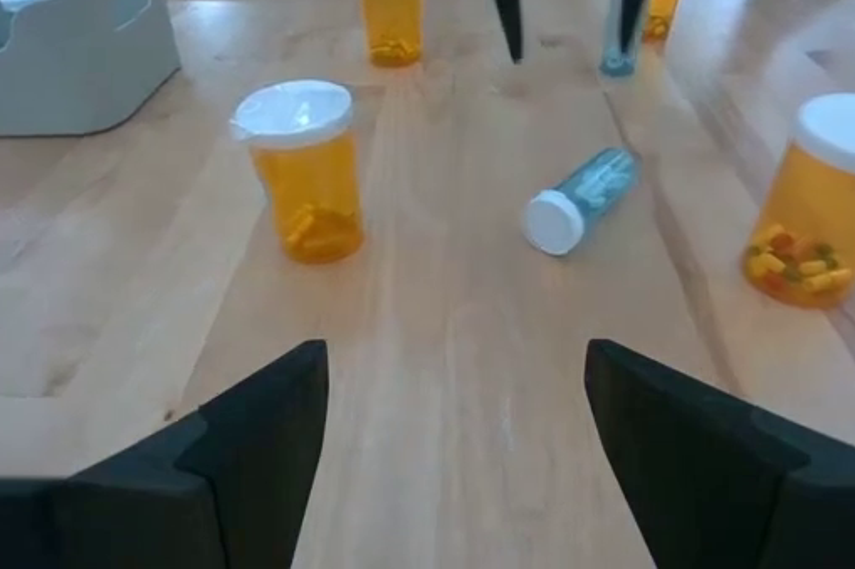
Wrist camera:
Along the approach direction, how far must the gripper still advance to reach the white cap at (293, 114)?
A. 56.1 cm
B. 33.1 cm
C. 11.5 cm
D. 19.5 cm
C
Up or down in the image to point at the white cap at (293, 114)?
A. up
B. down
A
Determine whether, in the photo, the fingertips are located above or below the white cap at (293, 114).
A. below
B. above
A
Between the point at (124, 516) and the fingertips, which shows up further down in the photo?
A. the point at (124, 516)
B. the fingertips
A
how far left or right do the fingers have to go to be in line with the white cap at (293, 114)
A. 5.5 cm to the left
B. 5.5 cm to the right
A
